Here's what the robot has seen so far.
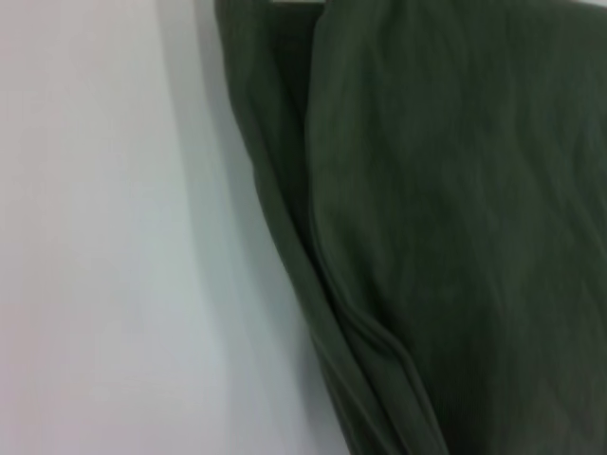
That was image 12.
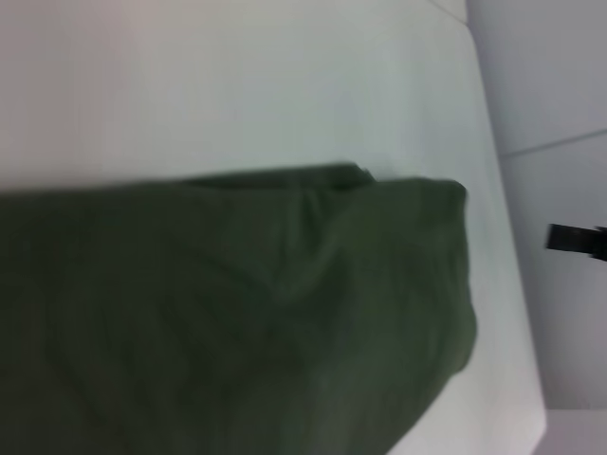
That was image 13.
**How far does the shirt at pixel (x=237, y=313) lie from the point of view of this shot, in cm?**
32.3 cm

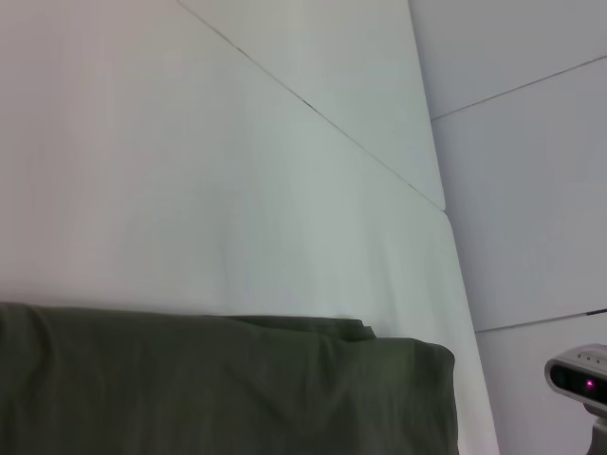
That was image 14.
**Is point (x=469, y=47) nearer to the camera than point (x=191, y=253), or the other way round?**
point (x=191, y=253)

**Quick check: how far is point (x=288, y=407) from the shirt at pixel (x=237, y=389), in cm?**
6.4 cm

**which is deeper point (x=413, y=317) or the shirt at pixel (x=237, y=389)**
point (x=413, y=317)

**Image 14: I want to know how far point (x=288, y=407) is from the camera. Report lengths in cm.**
40.5 cm

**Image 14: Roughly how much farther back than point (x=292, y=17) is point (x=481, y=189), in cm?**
37.3 cm

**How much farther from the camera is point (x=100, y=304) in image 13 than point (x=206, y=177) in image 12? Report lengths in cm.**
4.5 cm

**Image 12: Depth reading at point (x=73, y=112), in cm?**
18.8 cm

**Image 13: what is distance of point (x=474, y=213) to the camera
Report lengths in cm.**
71.4 cm

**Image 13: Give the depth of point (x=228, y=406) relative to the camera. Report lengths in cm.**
30.1 cm

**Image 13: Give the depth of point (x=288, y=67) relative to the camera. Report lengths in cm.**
42.1 cm

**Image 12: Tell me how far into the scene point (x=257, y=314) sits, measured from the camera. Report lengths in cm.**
20.6 cm

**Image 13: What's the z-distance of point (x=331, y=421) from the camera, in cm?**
37.8 cm

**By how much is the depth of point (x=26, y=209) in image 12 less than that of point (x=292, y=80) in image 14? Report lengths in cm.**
37.7 cm

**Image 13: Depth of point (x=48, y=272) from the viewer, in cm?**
23.1 cm

